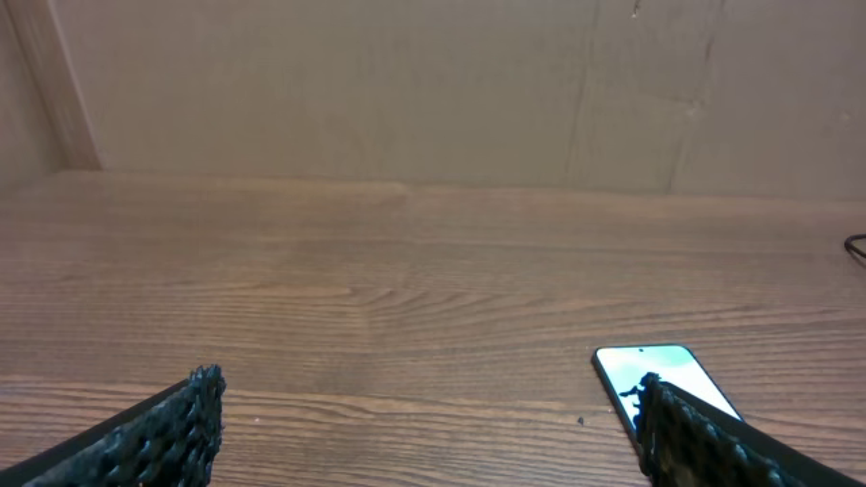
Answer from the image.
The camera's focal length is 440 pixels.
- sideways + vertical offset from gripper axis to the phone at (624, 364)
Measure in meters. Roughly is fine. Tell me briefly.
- Move 0.14 meters to the right and 0.15 meters down.
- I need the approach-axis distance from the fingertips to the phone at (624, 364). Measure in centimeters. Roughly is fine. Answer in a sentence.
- Only counting the approach direction, the phone at (624, 364) is forward of the fingertip plane by 18 centimeters.
